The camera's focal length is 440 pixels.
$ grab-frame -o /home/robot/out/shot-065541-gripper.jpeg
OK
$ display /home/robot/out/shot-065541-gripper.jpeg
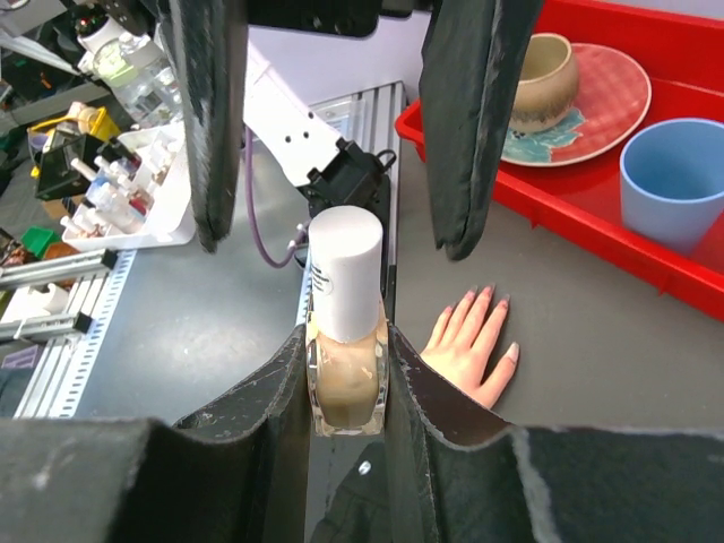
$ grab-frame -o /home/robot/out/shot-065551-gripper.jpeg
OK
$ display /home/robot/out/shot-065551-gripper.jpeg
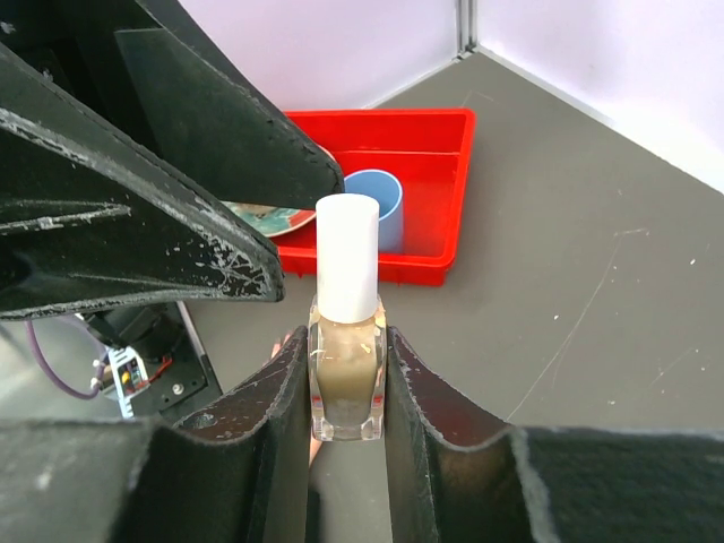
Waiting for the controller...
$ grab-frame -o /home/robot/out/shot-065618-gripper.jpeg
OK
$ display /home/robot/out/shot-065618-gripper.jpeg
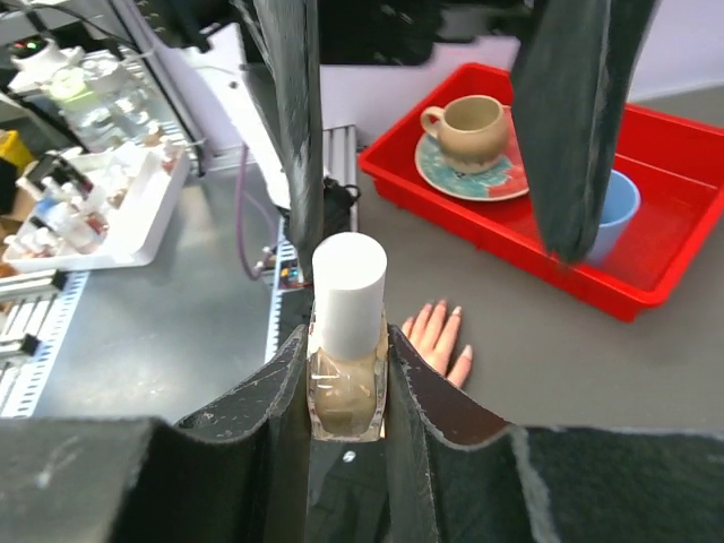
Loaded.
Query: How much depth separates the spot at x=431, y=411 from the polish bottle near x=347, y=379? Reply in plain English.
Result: With the spot at x=431, y=411 set to zero depth, the polish bottle near x=347, y=379 sits at 2.8 cm.
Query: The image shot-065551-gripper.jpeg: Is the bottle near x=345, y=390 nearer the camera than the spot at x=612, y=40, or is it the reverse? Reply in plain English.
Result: Between the bottle near x=345, y=390 and the spot at x=612, y=40, the one more in the foreground is the bottle near x=345, y=390.
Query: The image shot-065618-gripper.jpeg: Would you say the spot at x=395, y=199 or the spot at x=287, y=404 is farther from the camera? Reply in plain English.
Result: Looking at the spot at x=395, y=199 and the spot at x=287, y=404, the one further back is the spot at x=395, y=199.
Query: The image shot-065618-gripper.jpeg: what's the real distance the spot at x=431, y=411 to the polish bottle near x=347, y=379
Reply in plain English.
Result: A string stretched from the spot at x=431, y=411 to the polish bottle near x=347, y=379 would measure 3.3 cm.
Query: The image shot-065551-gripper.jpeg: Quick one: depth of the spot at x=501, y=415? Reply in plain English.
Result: The camera sees the spot at x=501, y=415 at a depth of 49.2 cm.
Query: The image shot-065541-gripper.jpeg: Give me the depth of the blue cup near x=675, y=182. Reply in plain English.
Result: The distance between the lens and the blue cup near x=675, y=182 is 40.0 cm.
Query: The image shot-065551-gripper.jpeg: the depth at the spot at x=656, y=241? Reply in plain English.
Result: Along the camera's viewing axis, the spot at x=656, y=241 is 57.4 cm out.
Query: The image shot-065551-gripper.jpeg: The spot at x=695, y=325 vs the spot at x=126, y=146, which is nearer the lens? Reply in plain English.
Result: Comparing how far the spot at x=695, y=325 and the spot at x=126, y=146 are from the camera, the nearer is the spot at x=126, y=146.
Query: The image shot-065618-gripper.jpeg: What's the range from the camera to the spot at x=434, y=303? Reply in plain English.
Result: The distance between the lens and the spot at x=434, y=303 is 58.3 cm.
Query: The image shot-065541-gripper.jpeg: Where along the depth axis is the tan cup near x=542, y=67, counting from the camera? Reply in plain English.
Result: From where the picture was taken, the tan cup near x=542, y=67 is about 53.4 cm away.
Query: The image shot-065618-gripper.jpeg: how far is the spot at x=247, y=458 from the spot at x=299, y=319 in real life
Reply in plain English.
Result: The spot at x=299, y=319 and the spot at x=247, y=458 sit about 56.2 cm from each other.
